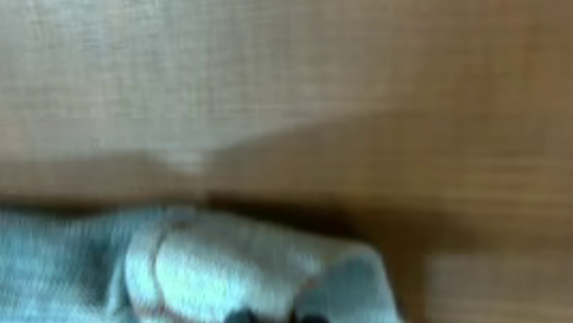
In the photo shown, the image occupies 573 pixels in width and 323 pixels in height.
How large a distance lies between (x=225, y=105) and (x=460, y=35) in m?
0.038

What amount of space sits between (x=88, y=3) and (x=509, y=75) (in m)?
0.067

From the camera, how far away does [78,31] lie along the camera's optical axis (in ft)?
0.375

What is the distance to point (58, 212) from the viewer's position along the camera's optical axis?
132mm

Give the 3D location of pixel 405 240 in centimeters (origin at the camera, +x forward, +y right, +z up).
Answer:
(10.9, 1.8, -1.2)

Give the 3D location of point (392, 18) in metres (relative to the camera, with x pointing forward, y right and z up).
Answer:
(0.096, 0.015, 0.020)

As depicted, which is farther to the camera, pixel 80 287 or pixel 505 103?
pixel 80 287

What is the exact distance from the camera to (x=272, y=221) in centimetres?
11.6

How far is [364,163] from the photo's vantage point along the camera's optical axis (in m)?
0.106

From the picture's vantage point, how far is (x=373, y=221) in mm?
110

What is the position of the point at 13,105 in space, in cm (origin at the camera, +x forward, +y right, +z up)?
(12.5, -4.9, 1.0)

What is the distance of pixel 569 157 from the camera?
0.095 metres

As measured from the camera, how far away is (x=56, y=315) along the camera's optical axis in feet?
0.421

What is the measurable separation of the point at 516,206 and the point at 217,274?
0.045m

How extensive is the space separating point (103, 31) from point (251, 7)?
0.027 m

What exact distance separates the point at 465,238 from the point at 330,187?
0.071 feet

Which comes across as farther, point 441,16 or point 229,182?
point 229,182

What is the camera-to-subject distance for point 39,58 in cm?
11.9

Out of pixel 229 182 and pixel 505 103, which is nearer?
pixel 505 103

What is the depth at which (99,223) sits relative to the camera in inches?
4.98

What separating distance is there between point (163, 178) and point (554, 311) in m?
0.066
